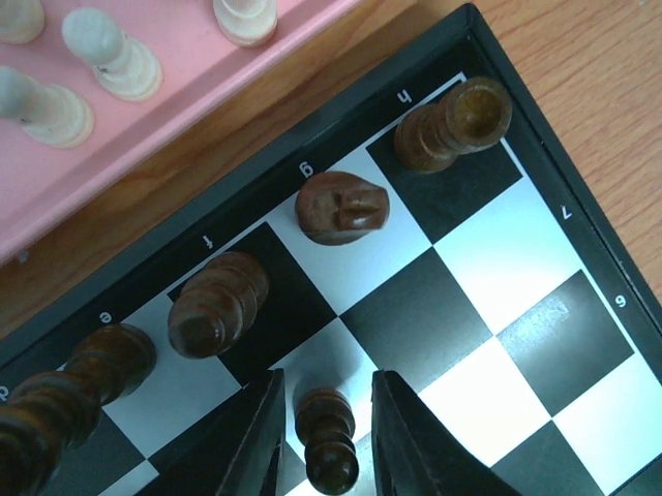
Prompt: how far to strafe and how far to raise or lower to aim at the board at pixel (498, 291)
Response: Right: 4.6 centimetres; up: 1.4 centimetres

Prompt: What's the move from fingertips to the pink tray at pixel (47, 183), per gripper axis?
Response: Left: 7.8 centimetres; up: 4.1 centimetres; forward: 3.6 centimetres

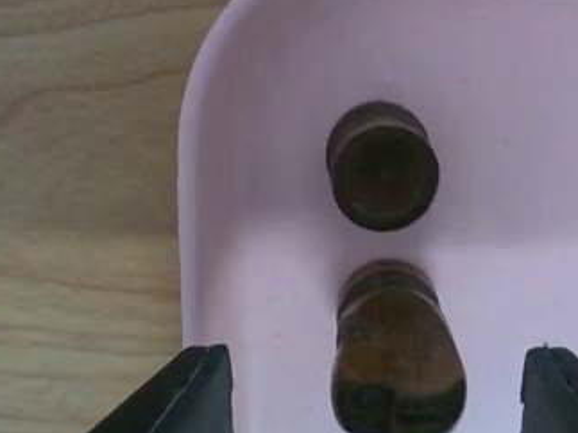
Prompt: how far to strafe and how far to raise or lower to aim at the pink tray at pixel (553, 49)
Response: Right: 2.8 centimetres; up: 3.6 centimetres

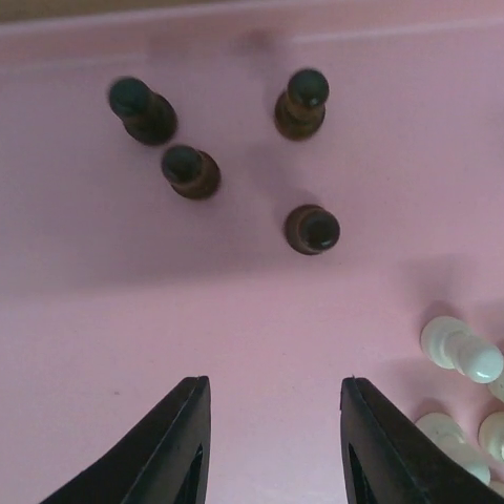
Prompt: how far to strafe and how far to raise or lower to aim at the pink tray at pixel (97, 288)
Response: Left: 5.7 centimetres; up: 0.7 centimetres

